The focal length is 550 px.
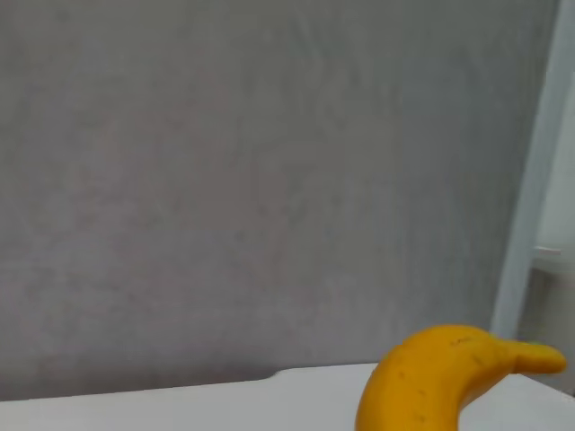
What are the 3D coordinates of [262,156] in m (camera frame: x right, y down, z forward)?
(-0.020, -0.067, 0.596)

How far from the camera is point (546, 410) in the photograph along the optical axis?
0.68 metres

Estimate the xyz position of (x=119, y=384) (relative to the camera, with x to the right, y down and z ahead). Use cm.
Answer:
(-16.5, 17.0, 56.2)

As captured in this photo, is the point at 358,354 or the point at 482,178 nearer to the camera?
the point at 358,354

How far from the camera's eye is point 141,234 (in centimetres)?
54.5

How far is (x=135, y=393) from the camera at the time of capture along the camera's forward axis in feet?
1.76

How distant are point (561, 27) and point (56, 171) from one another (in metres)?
0.71

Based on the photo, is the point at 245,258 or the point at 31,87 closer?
the point at 31,87

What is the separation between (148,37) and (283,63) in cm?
14.6

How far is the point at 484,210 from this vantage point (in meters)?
0.81

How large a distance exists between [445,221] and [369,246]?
136mm

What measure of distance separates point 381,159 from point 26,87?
0.40 metres

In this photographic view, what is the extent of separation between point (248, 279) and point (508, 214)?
0.45m

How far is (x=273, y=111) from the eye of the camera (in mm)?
593

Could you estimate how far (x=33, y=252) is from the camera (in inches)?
19.54

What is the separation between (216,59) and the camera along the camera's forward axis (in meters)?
0.55

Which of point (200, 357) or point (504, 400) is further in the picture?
point (504, 400)

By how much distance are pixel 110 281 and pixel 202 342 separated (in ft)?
0.42

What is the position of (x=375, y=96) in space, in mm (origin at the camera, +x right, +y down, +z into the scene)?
(114, -146, 660)

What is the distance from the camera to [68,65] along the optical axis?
0.48 metres

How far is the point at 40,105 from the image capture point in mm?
478

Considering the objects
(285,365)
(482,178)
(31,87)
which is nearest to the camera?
(31,87)

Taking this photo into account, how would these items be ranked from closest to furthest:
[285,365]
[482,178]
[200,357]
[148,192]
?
[148,192]
[200,357]
[285,365]
[482,178]
